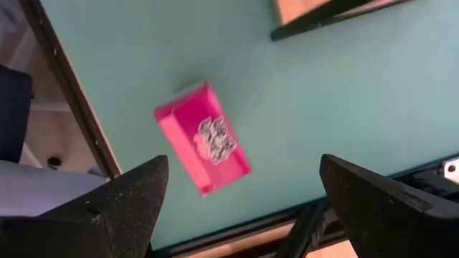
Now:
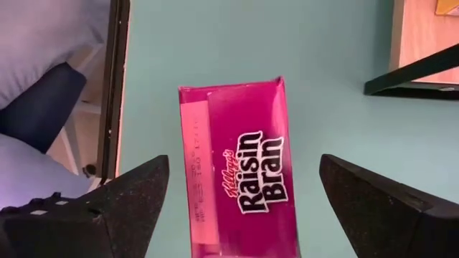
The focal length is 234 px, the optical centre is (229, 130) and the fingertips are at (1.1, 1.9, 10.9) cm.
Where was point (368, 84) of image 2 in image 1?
[273, 34]
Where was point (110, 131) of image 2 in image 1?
[97, 142]
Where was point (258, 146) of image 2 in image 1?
[211, 125]
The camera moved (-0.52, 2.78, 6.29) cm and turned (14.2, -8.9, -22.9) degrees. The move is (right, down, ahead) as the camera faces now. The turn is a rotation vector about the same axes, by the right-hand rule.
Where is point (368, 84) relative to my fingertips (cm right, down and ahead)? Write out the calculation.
In image 1: (273, 34)
Lens distortion: small
Without the rotation = (273, 34) rotated by (-14.2, 8.9, 22.9) degrees = (331, 123)
Parallax in y = 123 - 84 = 39 px
Pixels from centre = 123 - 130 = -7 px
Depth = (focal length · move down - pixels from centre · move ahead) / parallax = (234 · 2.78 - (-7) · 6.29) / 39 = (650.52 - (-44.03)) / 39 = 694.55 / 39 = 17.8 cm
Right of the camera = (x - centre x) · depth / focal length = (368 - 229) · 17.8 / 234 = 10.6 cm
Down from the camera = (y - centre y) · depth / focal length = (84 - 130) · 17.8 / 234 = -3.5 cm
From the fingertips = (right, down, depth) - fingertips = (10.6, -3.5, 17.8) - (1.1, 1.9, 10.9) = (9.5, -5.4, 6.9) cm
Between the fingers? no
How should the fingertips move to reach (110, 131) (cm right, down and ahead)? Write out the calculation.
In image 1: (97, 142)
Lens distortion: small
Without the rotation = (97, 142) rotated by (-14.2, 8.9, 22.9) degrees = (133, 154)
Parallax in x = 133 - 110 = 23 px
Pixels from centre = 133 - 229 = -96 px
Depth = (focal length · move right - pixels from centre · move ahead) / parallax = (234 · (-0.52) - (-96) · 6.29) / 23 = (-121.68 - (-603.84)) / 23 = 482.16 / 23 = 21.0 cm
Right of the camera = (x - centre x) · depth / focal length = (110 - 229) · 21.0 / 234 = -10.7 cm
Down from the camera = (y - centre y) · depth / focal length = (131 - 130) · 21.0 / 234 = 0.1 cm
From the fingertips = (right, down, depth) - fingertips = (-10.7, 0.1, 21.0) - (1.1, 1.9, 10.9) = (-11.8, -1.8, 10.1) cm
Between the fingers? no
